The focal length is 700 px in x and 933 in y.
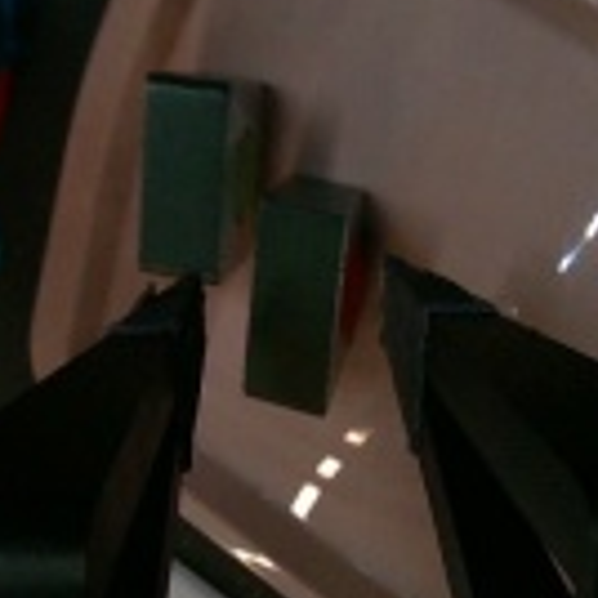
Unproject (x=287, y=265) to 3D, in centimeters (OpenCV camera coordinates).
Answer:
(-0.3, -0.7, 17.6)

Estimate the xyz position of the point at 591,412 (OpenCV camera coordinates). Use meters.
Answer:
(0.035, 0.010, 0.087)

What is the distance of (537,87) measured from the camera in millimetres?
200

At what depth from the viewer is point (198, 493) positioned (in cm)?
22.7

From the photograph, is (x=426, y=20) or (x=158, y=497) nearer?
(x=158, y=497)

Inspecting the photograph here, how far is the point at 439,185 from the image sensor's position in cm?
20.9

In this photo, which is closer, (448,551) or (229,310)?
(448,551)

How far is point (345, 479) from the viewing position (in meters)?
0.227

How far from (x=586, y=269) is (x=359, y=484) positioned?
0.084 m

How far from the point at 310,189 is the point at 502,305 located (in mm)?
64

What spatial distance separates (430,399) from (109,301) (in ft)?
0.459

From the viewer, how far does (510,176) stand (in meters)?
0.205

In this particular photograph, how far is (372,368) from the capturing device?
22.2 cm

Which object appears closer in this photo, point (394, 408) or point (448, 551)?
point (448, 551)

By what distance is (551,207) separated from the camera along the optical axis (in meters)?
0.205

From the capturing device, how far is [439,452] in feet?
0.400

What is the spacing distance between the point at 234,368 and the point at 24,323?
78 millimetres

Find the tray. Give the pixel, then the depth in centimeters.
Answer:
(546, 91), 20.0 centimeters
